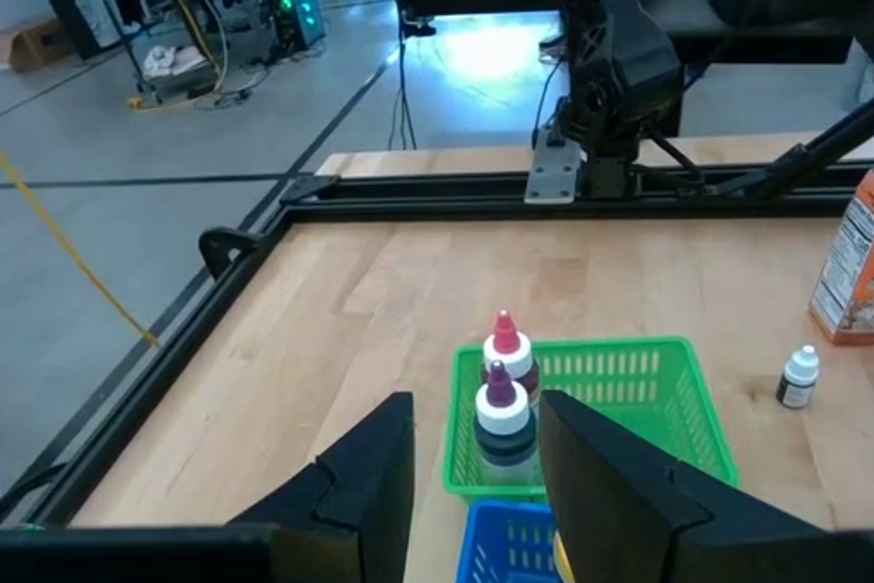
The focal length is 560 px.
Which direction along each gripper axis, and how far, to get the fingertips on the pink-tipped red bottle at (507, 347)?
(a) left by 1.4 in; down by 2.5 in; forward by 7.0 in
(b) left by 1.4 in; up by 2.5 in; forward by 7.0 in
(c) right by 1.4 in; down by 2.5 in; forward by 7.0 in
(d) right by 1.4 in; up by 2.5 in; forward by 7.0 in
(c) right by 1.4 in; down by 2.5 in; forward by 7.0 in
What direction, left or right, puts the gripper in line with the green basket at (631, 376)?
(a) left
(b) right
(b) right
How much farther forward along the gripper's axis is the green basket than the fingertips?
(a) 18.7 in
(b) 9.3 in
(b) 9.3 in
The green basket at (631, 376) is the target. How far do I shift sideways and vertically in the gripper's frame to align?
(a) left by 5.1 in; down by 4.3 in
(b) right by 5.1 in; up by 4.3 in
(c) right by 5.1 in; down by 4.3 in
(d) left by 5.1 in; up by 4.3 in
(c) right by 5.1 in; down by 4.3 in
